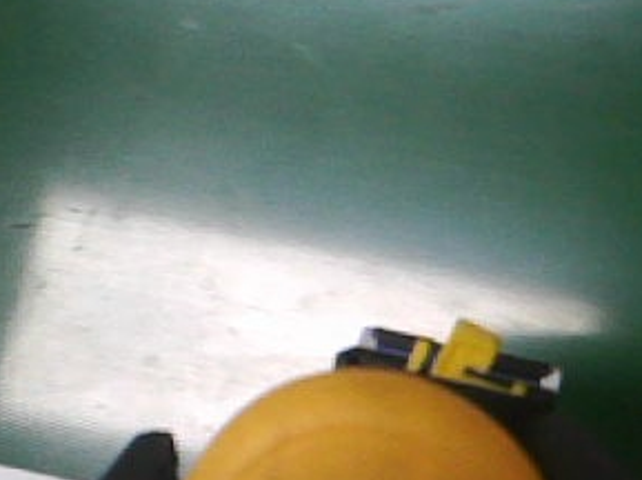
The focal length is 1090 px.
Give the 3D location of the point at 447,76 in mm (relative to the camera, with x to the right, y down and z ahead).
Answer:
(31, -40, 266)

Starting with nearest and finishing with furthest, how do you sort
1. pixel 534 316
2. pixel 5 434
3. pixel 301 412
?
1. pixel 301 412
2. pixel 534 316
3. pixel 5 434

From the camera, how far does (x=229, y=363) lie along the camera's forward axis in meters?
0.270

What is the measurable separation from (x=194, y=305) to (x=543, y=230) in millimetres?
87

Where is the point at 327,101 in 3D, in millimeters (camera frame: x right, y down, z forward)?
(2, -35, 271)

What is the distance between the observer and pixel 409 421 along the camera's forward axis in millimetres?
95

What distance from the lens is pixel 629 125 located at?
0.255 meters

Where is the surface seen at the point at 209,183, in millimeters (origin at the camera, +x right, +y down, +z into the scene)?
(-28, -14, 276)

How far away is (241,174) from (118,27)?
5.2 centimetres

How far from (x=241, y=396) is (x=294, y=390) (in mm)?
169

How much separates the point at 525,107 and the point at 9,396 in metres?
0.148

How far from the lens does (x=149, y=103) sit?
28.1cm

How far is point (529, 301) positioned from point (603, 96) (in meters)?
0.051

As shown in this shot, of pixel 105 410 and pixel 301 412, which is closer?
pixel 301 412

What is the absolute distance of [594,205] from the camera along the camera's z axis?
255 mm

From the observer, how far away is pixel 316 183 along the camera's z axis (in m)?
0.270

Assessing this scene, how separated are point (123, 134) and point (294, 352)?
72 mm

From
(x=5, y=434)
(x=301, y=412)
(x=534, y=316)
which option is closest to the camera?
(x=301, y=412)

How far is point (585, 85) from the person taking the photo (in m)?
0.258

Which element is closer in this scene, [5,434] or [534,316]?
[534,316]

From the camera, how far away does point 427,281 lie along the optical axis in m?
0.262

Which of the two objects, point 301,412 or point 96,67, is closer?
point 301,412

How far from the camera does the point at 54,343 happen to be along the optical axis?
28.0cm
